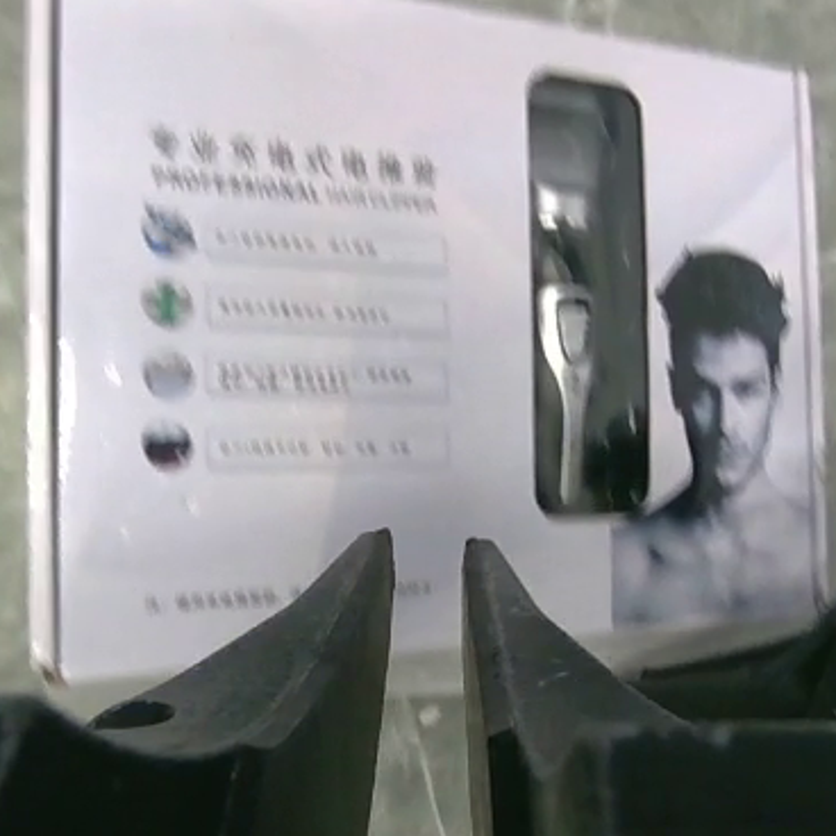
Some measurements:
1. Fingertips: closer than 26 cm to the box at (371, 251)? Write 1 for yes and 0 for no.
1
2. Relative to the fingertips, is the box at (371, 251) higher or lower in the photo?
higher
